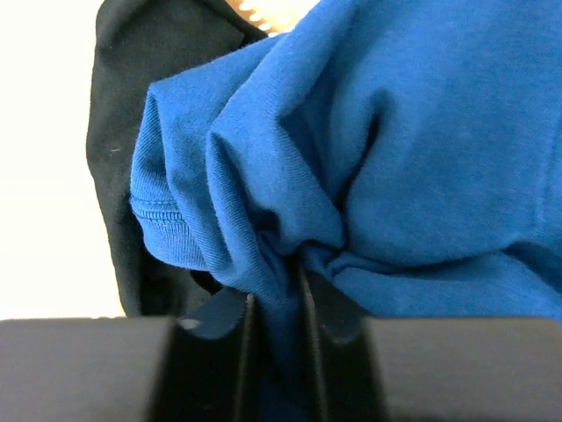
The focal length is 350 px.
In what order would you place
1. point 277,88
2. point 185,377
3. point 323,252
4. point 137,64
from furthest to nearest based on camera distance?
point 137,64, point 323,252, point 277,88, point 185,377

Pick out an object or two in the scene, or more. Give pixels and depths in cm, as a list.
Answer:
- blue t-shirt (395, 176): 10.8 cm

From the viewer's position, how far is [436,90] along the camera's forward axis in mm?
102

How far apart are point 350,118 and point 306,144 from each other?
0.63 inches

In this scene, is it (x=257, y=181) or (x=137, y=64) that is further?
(x=137, y=64)

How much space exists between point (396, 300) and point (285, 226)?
4.0 cm

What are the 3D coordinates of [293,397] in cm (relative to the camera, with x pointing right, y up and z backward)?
(0.3, -5.6, -10.5)

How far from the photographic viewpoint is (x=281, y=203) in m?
0.098

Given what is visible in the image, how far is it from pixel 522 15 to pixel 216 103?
0.307ft

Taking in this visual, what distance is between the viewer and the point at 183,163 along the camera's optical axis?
0.335ft

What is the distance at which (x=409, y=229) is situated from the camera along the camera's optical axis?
0.108 metres

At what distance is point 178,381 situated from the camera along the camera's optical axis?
0.043m

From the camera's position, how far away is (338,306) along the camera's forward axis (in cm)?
8.7

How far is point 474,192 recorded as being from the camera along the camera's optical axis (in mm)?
107

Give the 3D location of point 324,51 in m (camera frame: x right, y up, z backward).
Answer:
(0.011, 0.047, -0.098)

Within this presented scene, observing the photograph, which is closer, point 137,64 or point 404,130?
point 404,130

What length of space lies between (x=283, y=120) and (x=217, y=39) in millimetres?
89

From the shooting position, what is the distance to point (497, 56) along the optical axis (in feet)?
0.333
